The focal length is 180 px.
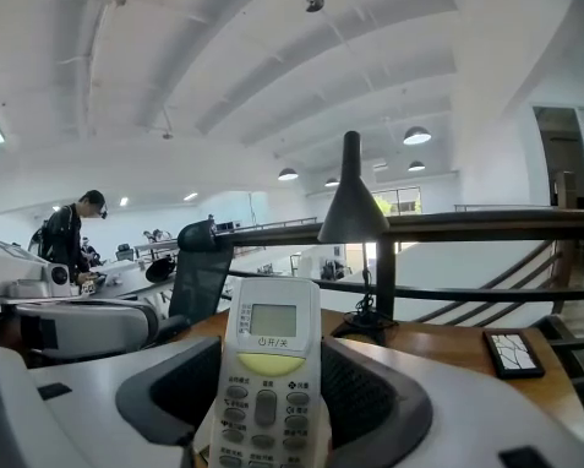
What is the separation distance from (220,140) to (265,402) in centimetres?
541.9

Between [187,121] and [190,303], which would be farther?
[187,121]

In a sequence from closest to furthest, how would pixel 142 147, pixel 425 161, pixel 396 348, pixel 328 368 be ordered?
pixel 328 368 → pixel 396 348 → pixel 142 147 → pixel 425 161

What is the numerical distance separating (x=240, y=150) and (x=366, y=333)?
213.42 inches

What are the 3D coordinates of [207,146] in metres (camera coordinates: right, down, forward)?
(-2.094, -2.279, 4.244)

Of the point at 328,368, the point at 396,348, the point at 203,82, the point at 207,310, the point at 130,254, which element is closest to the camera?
the point at 328,368

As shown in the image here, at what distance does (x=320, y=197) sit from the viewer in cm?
622.0

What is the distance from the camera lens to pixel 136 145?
3066 mm

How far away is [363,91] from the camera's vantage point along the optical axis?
331.4 cm

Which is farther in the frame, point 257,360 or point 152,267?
point 152,267

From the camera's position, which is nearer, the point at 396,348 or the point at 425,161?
the point at 396,348

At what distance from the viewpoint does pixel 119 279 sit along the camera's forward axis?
117.9 cm

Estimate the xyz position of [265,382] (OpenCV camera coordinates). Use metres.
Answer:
(-0.011, 0.070, 0.071)

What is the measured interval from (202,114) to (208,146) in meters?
1.00

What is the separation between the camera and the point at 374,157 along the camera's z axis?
18.421 ft

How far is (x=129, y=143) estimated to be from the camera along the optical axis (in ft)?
9.67

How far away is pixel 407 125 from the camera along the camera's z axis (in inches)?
161.71

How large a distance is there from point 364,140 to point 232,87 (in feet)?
12.09

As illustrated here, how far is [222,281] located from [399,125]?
17.924 feet

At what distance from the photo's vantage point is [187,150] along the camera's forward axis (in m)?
3.92

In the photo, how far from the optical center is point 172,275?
4.065 ft

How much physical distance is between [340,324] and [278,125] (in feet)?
15.95

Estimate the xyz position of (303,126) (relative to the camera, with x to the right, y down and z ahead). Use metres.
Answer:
(0.324, -2.733, 4.463)
